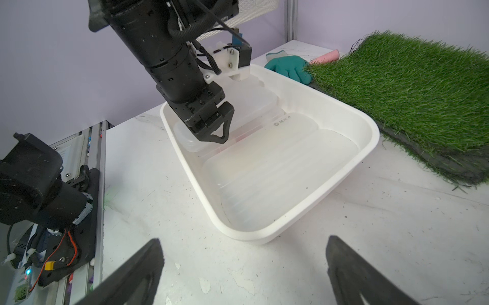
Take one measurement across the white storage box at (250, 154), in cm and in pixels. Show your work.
Physical size ≈ 25.2 cm
Endpoints: (192, 184), (349, 106)
Size in the image = sqrt((349 - 192)^2 + (184 - 106)^2) = 175 px
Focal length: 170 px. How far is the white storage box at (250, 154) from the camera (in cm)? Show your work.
Distance from the camera = focal length * physical size / size in the image = 170 * 25.2 / 175 = 24.5 cm
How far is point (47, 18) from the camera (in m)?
0.375
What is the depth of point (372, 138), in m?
0.214
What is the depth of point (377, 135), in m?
0.214
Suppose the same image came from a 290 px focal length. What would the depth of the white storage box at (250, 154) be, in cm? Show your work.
Distance from the camera = focal length * physical size / size in the image = 290 * 25.2 / 175 = 41.8 cm
